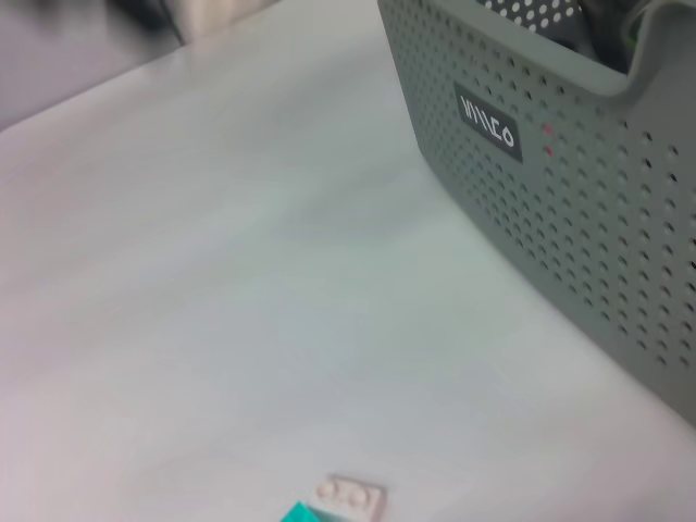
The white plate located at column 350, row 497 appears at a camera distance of 29 cm.
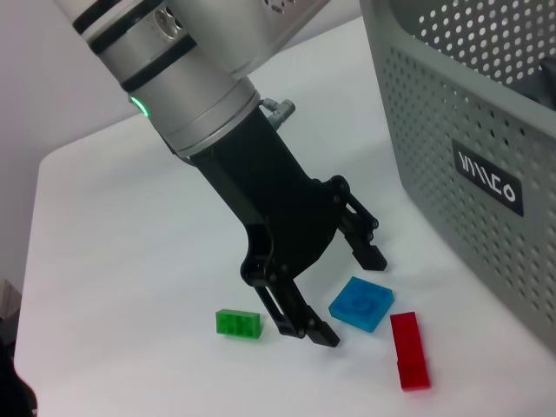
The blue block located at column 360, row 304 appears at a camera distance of 35 cm.
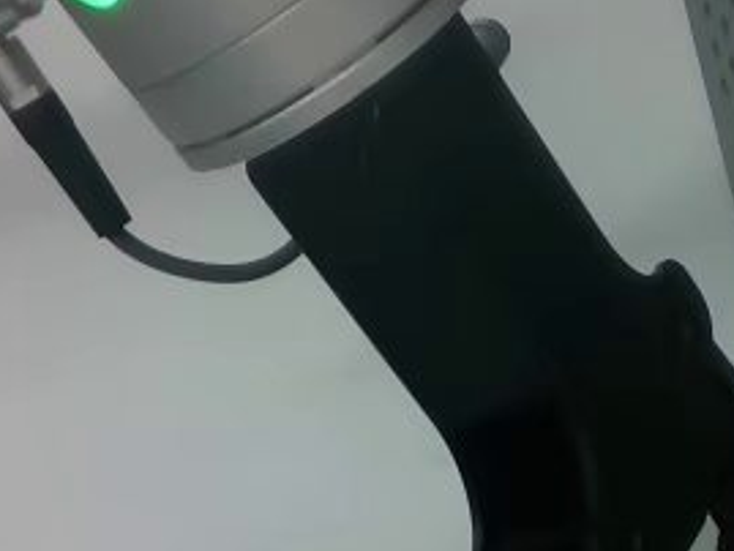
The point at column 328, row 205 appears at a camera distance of 25 cm.
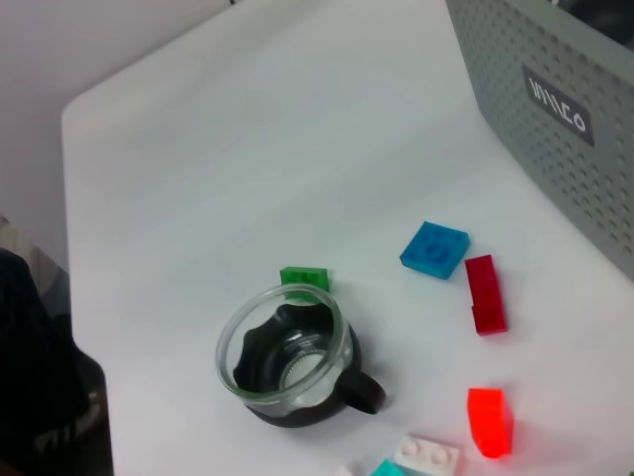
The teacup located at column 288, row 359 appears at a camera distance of 40 cm.
